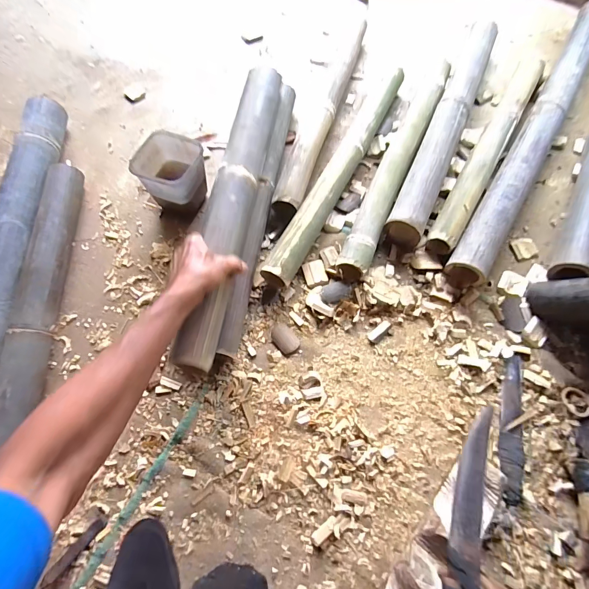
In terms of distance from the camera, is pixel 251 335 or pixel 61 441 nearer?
pixel 61 441

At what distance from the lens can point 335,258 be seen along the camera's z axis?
66.4 centimetres

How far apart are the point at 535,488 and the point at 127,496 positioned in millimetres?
641

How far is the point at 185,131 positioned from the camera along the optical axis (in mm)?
772

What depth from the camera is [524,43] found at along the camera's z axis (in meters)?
0.971

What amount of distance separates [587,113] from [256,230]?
88.7 centimetres

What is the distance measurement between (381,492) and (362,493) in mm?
29

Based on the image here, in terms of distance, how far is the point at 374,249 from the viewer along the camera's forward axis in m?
0.649

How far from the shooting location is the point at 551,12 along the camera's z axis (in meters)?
1.063

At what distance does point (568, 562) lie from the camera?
0.483 m

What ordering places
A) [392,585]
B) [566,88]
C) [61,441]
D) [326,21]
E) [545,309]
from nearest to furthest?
[61,441]
[392,585]
[545,309]
[566,88]
[326,21]

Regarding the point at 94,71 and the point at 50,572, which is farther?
the point at 94,71

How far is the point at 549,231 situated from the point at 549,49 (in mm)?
630

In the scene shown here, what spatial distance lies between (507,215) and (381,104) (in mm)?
367

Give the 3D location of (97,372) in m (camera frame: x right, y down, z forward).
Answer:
(-0.197, 0.078, 0.336)

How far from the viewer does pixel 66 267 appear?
0.639 meters

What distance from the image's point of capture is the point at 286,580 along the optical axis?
0.487 m

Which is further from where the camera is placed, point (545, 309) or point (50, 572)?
point (545, 309)

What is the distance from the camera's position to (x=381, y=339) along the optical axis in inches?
24.49

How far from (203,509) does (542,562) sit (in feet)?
1.647

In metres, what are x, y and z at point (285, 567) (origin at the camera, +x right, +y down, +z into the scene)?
(-0.013, 0.400, 0.493)

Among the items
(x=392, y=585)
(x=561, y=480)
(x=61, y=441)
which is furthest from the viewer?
(x=561, y=480)

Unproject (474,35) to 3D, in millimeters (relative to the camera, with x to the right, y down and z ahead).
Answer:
(460, -660, 861)
